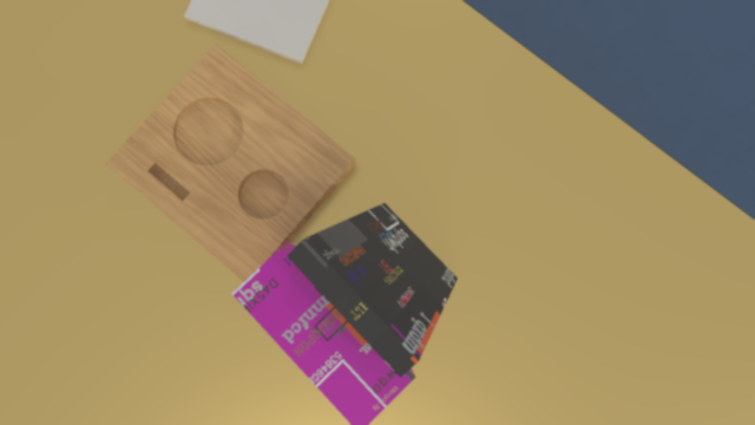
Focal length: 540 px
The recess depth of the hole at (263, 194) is 0.7 cm.
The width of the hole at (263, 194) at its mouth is 3.0 cm.
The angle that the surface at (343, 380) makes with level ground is 0 degrees.
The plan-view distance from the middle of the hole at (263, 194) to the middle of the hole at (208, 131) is 5.2 cm.
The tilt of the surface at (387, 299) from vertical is 21 degrees.
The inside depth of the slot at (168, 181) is 0.6 cm.
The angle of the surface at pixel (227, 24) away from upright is 89 degrees.
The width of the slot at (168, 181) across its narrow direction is 0.7 cm.
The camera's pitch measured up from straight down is 8 degrees.
